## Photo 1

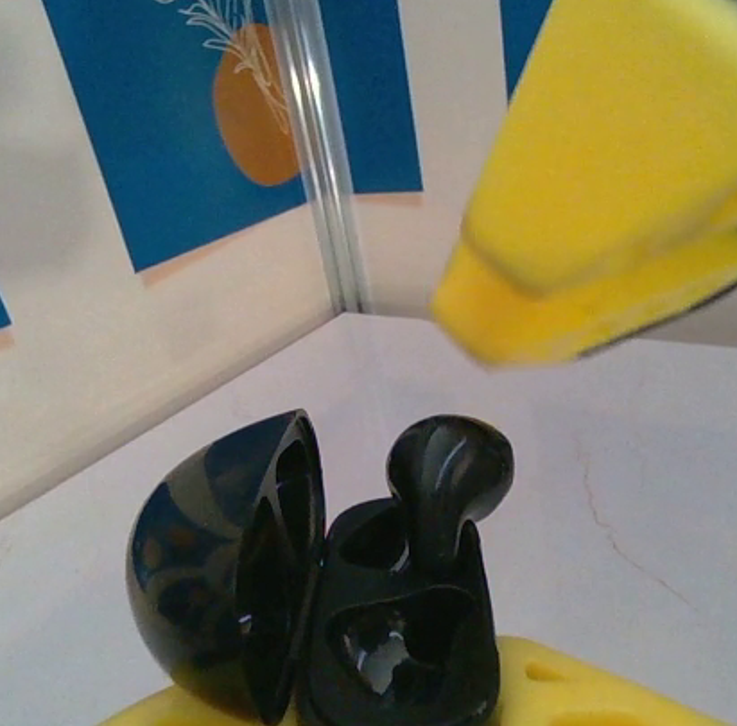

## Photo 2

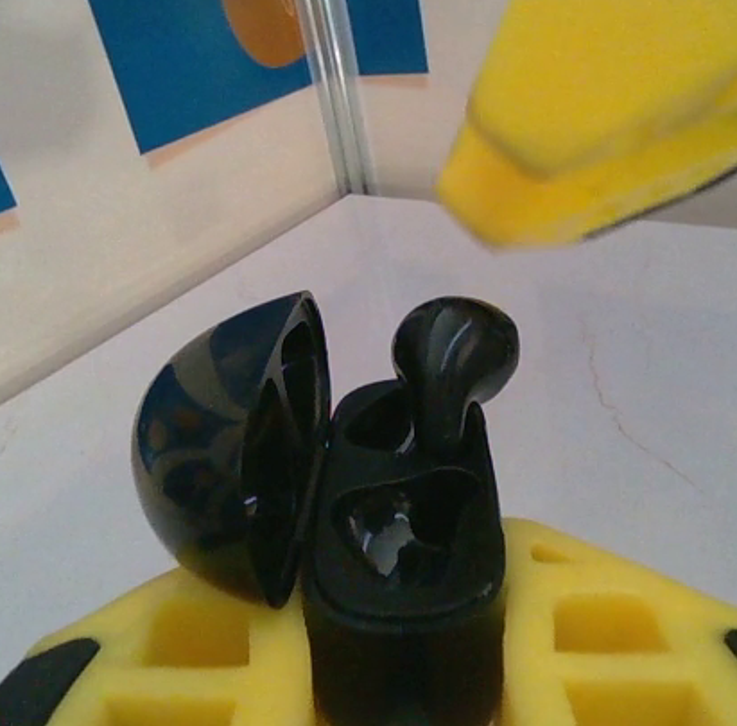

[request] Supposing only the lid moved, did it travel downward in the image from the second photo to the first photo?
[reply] yes
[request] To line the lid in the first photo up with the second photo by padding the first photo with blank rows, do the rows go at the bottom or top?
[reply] bottom
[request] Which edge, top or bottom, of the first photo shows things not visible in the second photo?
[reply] top
